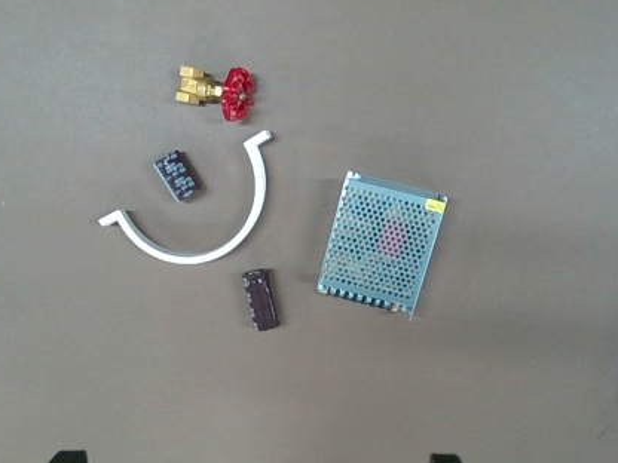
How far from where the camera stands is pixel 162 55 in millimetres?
590

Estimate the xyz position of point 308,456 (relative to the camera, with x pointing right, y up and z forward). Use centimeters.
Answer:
(-0.1, -25.8, 64.4)

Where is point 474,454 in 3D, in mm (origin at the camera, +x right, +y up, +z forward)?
(187, -252, 637)

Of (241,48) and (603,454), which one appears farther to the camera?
(603,454)

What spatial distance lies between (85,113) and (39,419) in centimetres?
35.6

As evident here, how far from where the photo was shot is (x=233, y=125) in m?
0.598

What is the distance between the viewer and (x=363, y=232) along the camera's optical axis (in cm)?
57.0

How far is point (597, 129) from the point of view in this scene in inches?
23.02

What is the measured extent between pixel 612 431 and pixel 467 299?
0.224m

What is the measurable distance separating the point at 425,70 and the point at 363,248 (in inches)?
7.37

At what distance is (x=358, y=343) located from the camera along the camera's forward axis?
2.047 ft

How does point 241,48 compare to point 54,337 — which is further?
point 54,337

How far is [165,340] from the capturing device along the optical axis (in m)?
0.632

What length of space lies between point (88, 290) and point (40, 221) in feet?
0.294

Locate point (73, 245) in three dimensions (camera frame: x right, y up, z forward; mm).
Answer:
(-257, -16, 621)

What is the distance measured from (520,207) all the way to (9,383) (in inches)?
23.64

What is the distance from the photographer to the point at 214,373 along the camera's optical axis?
63.5 cm

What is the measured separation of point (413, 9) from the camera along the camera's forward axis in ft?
1.888

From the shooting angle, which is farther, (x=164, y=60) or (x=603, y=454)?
(x=603, y=454)

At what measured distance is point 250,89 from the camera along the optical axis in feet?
1.885

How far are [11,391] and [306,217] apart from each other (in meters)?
0.399
